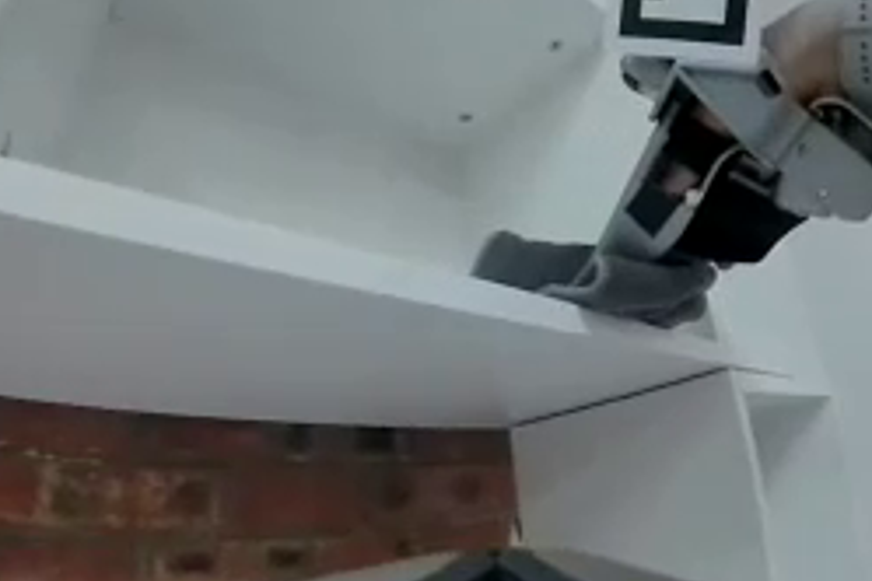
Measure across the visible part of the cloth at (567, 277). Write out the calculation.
Physical size ≈ 12.5 cm
Opposite edges: (479, 264), (704, 298)
Size in pixels = √((704 − 479)² + (298 − 264)²) = 228 px
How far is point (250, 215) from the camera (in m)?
0.402
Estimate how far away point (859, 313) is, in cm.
84.9
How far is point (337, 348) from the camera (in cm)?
21.9
